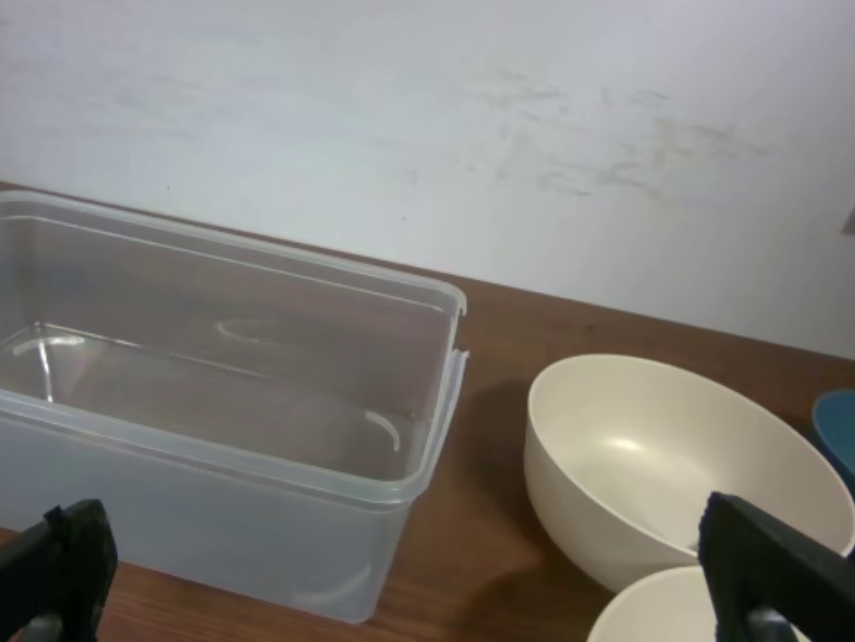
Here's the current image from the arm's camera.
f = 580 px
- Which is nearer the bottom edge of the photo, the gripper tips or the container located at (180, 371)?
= the gripper tips
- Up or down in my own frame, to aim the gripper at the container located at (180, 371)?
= down
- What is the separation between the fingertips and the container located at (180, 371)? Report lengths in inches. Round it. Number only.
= 13
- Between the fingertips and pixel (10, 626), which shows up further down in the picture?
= pixel (10, 626)
